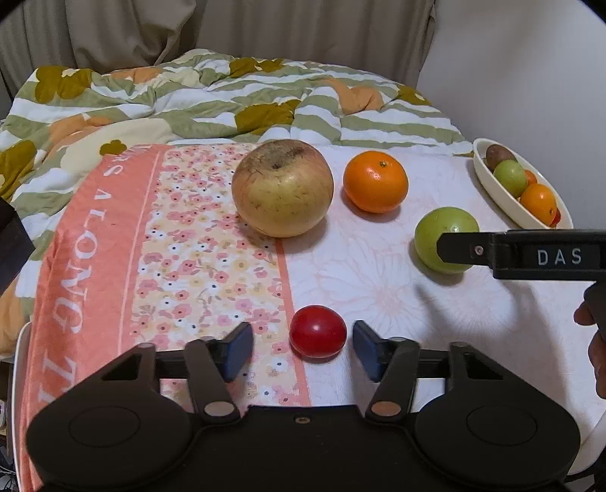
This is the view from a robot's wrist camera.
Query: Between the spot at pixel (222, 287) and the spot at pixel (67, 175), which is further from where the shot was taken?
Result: The spot at pixel (67, 175).
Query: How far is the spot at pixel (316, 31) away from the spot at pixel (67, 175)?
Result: 119.6 centimetres.
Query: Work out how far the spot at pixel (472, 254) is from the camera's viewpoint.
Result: 13.7 centimetres.
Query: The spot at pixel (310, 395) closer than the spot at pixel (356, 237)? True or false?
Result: True.
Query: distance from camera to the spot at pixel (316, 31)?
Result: 98.7 centimetres.
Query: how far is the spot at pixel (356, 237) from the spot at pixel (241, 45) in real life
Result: 131.2 centimetres.
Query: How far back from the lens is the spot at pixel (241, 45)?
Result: 100.5 centimetres.
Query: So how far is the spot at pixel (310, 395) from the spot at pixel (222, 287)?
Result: 8.9 centimetres.
